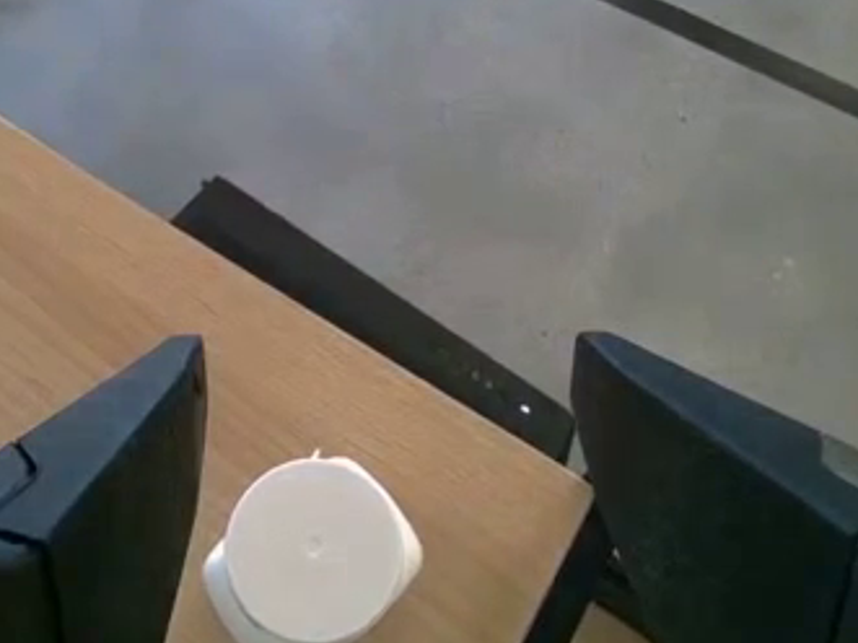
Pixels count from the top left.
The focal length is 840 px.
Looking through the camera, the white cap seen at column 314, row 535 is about 183 mm away.
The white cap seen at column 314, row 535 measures 38 mm across.
